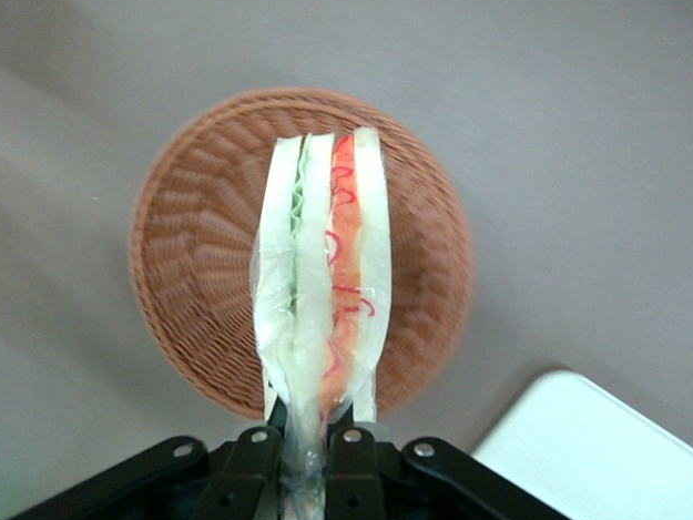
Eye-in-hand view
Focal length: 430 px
What's the camera's distance to pixel (74, 145), in cm? Round it. Answer in JSON.
=> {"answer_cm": 42}
Determine whether pixel (154, 109) is located at a distance greater than 30 cm from the camera. Answer in JSON.
=> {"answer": true}
How far back from the lens is pixel (110, 211), in cm? Round it. Answer in JSON.
=> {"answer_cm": 43}
What distance is pixel (213, 215) from the camera at, in cm? Round it. Answer in JSON.
=> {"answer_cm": 40}
How far is pixel (110, 211) away from pixel (298, 149), in cm? Round it. Answer in JSON.
=> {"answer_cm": 33}
